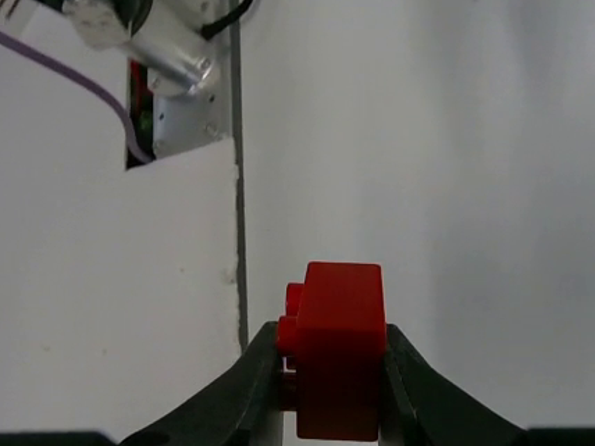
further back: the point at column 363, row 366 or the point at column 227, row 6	the point at column 227, row 6
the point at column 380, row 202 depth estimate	0.40 m
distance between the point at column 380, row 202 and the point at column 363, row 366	0.29 m
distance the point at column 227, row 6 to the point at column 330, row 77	0.14 m
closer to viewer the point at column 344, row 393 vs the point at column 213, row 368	the point at column 344, row 393
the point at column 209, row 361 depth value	0.45 m
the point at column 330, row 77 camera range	0.45 m
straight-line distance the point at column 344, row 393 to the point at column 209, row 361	0.35 m
